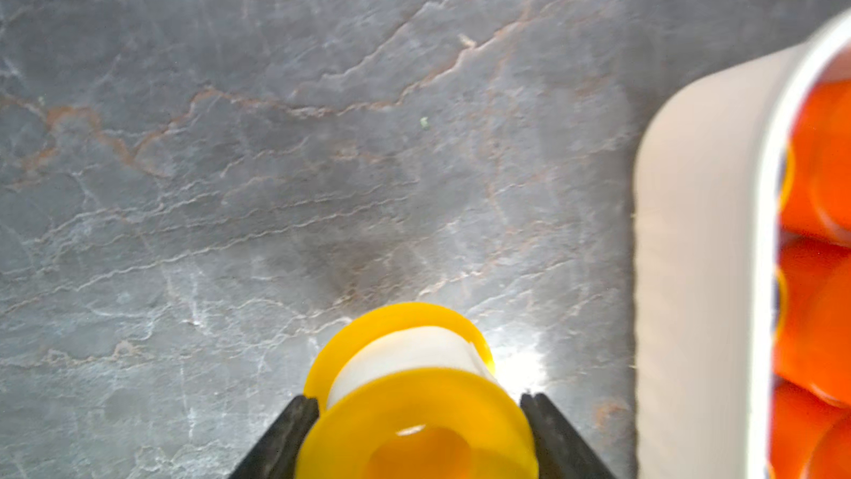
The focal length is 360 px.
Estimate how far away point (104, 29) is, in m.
0.124
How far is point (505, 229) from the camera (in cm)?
15.8
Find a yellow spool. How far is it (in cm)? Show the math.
Pixel: (426, 438)
Edge pixels: (321, 413), (522, 413)
Apparent size = 522 − 321 = 201 px
Actual size ≈ 4.3 cm
Depth = focal length × actual size / apparent size = 360 × 4.3 / 201 = 7.7 cm
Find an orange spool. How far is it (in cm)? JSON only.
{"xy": [807, 418], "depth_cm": 17.4}
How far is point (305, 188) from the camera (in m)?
0.142
